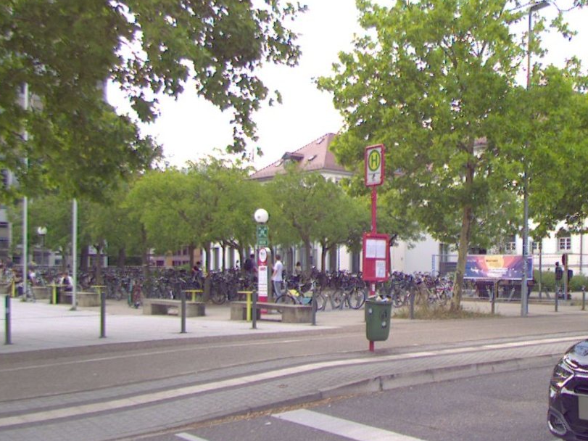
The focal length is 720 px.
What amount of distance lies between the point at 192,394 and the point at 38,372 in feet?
8.62

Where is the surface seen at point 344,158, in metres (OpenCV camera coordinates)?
(1.31, -1.50, 18.35)

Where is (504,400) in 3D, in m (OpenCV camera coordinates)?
(2.55, 2.09, 8.35)

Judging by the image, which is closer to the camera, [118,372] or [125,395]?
[125,395]

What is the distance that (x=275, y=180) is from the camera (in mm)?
32423

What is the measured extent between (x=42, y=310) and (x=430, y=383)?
68.5 feet

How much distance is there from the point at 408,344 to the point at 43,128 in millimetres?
8033

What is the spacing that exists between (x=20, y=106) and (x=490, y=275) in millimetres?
20836

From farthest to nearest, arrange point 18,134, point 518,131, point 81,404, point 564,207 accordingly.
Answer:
point 564,207 > point 518,131 > point 18,134 > point 81,404

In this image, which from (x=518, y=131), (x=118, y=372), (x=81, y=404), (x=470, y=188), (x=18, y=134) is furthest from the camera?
(x=470, y=188)

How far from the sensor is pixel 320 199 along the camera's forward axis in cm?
3212

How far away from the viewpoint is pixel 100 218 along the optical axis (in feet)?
109

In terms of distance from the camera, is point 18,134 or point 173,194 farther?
point 173,194

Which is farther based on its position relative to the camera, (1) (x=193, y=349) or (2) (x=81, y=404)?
(1) (x=193, y=349)

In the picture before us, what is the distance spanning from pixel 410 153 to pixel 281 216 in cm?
1035

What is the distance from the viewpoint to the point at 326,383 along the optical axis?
350 inches

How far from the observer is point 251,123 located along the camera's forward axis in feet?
41.4

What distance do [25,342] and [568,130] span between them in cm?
1267

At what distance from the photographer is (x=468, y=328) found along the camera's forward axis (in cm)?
1500

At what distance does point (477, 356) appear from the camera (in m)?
10.9

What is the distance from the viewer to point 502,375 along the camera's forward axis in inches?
399

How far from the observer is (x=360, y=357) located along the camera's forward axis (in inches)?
423

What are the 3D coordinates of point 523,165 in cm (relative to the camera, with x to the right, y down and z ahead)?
(541, -126, 1652)
